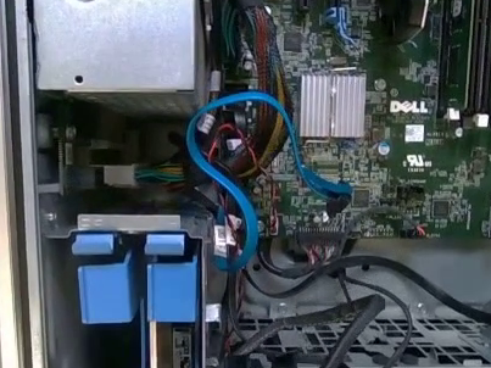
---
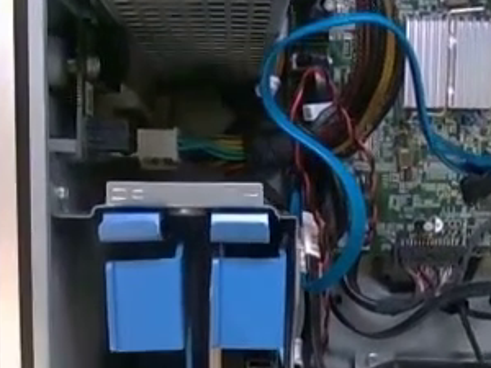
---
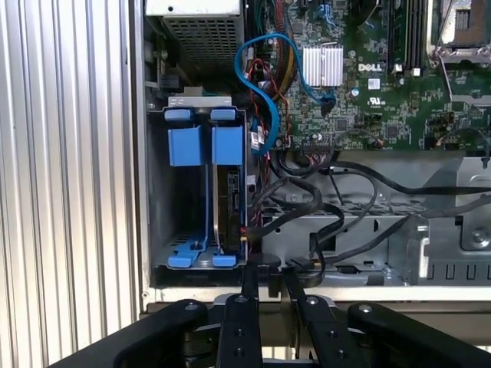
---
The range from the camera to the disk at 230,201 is 220 mm.
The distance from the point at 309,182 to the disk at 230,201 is 163 mm.
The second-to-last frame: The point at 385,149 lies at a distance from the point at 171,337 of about 174 mm.
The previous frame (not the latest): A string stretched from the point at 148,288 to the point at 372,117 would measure 124 mm.
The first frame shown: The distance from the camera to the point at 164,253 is 200 mm.
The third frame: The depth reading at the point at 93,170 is 369 mm.
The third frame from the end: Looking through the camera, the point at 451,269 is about 368 mm away.
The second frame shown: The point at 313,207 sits 267 mm from the camera.
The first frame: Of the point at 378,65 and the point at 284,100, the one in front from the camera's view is the point at 284,100.
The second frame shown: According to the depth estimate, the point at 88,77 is 201 mm from the camera.
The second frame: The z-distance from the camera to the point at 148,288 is 181 mm.
